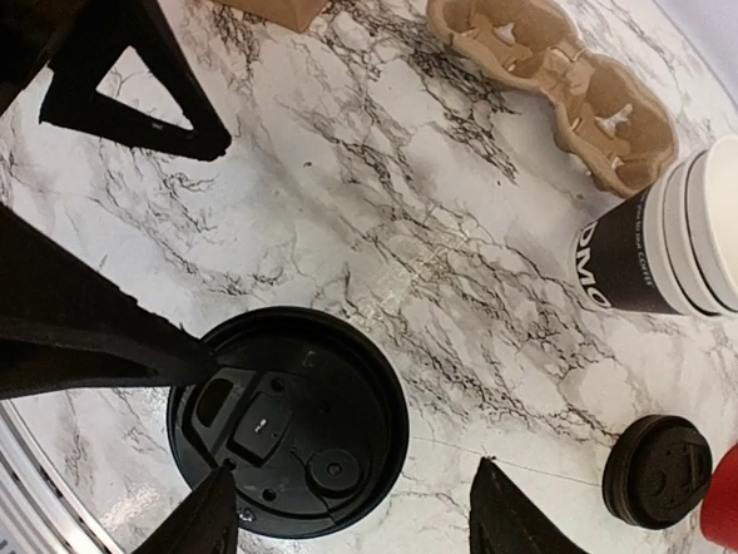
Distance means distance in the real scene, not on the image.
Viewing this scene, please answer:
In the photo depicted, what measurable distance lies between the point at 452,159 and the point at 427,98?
49 mm

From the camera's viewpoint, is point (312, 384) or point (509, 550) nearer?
point (509, 550)

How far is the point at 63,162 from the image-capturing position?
9.98 inches

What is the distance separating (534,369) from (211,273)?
221mm

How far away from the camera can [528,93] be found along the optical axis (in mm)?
300

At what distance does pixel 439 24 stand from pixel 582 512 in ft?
1.184

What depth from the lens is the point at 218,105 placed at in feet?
0.889

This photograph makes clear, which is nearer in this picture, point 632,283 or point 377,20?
point 632,283

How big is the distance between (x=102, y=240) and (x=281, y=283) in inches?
5.06

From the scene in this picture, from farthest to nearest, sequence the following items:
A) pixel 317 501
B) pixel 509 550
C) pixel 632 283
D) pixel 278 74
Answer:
pixel 278 74
pixel 632 283
pixel 317 501
pixel 509 550

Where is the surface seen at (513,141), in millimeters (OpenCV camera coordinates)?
(105, -98, 293)

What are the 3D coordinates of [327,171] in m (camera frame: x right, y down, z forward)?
(-0.027, -0.069, 0.274)

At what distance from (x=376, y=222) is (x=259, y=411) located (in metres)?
0.167

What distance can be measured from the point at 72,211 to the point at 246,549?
0.260m

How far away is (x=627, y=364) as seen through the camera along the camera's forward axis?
0.934 ft

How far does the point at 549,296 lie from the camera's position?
0.282 meters

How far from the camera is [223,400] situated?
0.432 ft

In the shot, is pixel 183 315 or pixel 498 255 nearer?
pixel 183 315

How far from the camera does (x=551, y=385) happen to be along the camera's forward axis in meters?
0.276

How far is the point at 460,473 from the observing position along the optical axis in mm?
261

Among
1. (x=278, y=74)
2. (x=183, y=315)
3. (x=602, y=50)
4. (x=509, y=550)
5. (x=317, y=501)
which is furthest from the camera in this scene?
(x=602, y=50)

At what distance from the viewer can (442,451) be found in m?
0.262

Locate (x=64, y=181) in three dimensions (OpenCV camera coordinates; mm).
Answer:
(-218, -69, 252)
